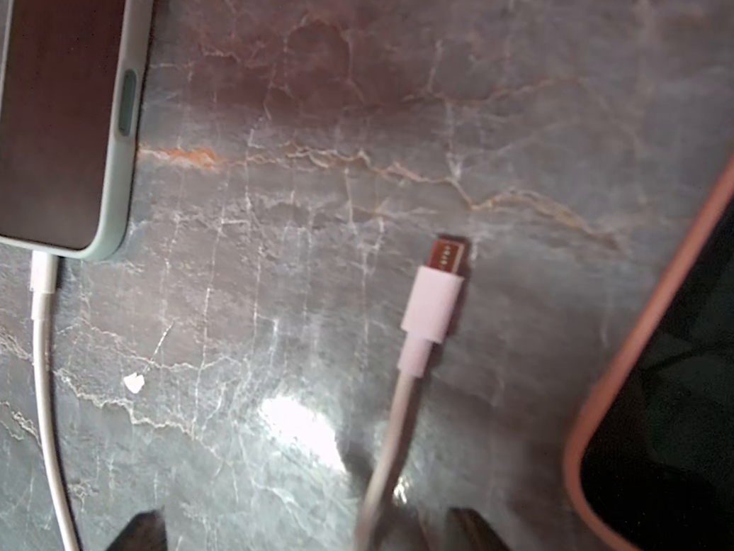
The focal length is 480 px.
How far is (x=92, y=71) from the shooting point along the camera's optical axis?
0.522 feet

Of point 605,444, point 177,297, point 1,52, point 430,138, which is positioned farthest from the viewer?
point 1,52

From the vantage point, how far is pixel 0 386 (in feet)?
0.599

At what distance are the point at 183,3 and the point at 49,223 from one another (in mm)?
90

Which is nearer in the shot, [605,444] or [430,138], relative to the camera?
[605,444]

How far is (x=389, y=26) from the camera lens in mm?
130

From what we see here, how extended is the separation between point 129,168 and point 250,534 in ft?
0.397

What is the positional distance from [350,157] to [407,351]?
0.051 metres

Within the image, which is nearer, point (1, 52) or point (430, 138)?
point (430, 138)

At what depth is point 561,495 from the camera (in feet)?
0.370

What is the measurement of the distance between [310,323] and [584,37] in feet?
0.302

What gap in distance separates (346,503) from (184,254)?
0.087 metres

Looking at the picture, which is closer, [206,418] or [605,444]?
[605,444]

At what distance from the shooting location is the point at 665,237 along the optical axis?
0.357 ft

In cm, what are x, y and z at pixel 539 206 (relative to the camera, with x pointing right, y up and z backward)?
(3.9, 1.5, -11.8)

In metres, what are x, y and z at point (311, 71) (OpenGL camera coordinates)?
(-0.017, 0.055, -0.138)

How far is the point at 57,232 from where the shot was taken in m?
0.163

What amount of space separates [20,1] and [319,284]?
180 millimetres

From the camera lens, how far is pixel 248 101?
0.146m

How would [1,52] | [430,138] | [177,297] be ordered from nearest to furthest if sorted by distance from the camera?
[430,138]
[177,297]
[1,52]

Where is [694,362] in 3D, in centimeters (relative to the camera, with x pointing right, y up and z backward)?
(6.1, -1.5, -10.2)

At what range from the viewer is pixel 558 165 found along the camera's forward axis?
117 millimetres

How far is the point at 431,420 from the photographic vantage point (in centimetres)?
12.3
